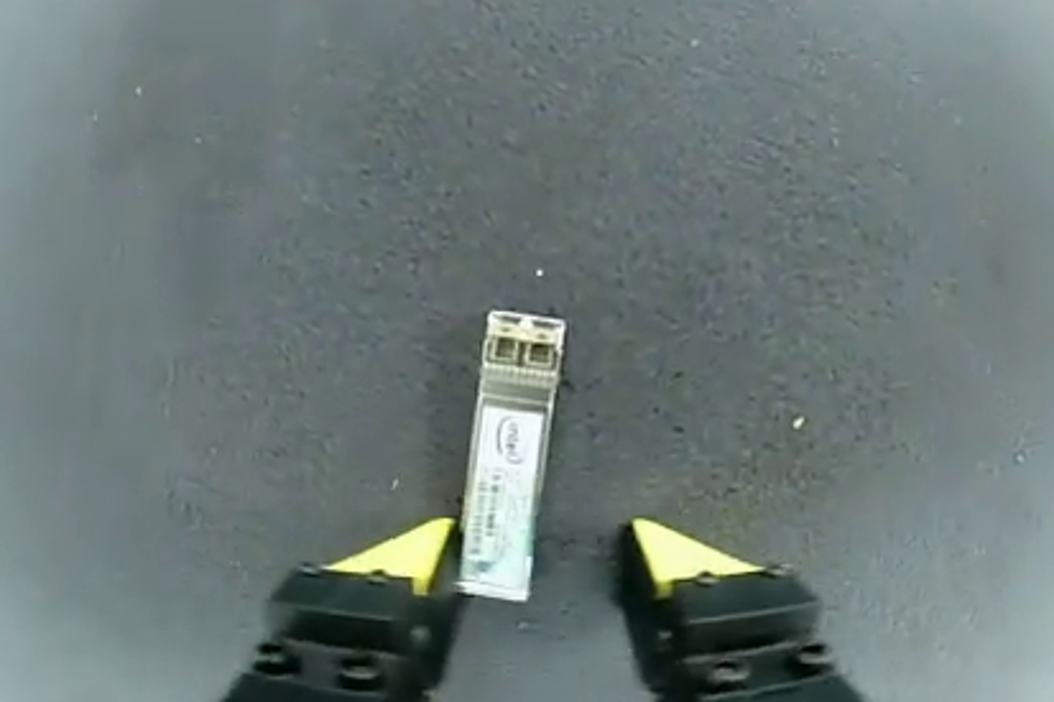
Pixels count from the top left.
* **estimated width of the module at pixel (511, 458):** 13 mm.
